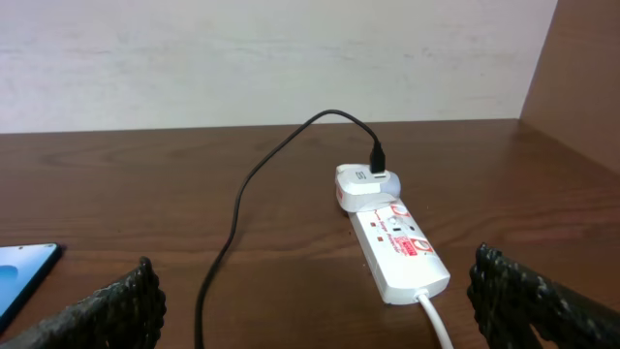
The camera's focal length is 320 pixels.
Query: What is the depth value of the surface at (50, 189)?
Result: 42.2 cm.
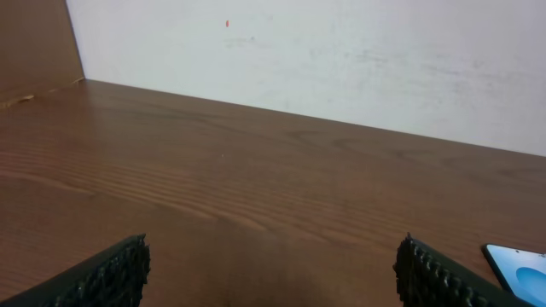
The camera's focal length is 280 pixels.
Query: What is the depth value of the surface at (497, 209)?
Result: 40.6 cm.
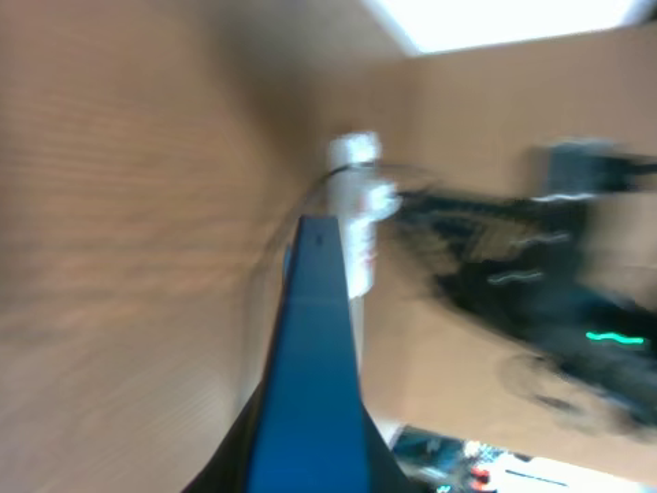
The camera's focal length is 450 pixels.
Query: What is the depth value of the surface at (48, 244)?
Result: 22.2 cm.
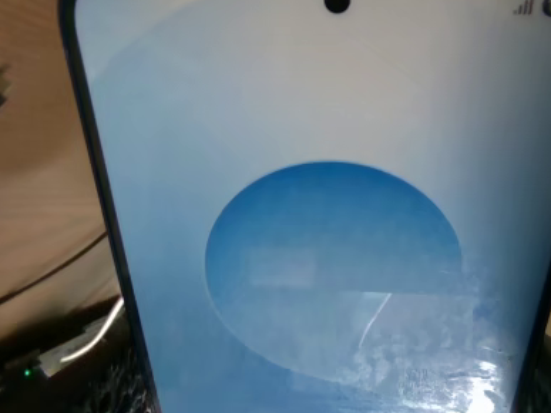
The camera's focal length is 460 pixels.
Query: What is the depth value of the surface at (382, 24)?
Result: 6.0 cm.
